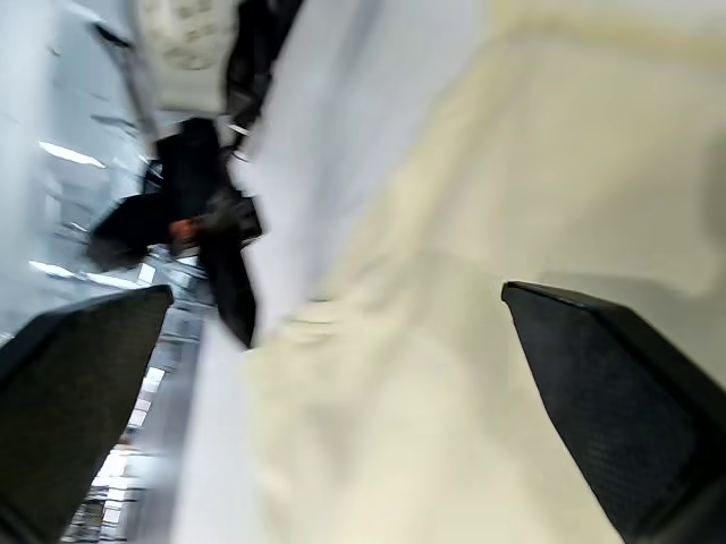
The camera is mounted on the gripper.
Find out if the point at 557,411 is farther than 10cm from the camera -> no
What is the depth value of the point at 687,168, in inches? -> 3.6in
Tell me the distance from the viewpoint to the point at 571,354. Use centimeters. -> 6.7cm
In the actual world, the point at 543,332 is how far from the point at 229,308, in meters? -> 0.196m
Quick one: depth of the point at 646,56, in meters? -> 0.110m
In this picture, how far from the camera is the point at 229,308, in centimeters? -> 22.6cm
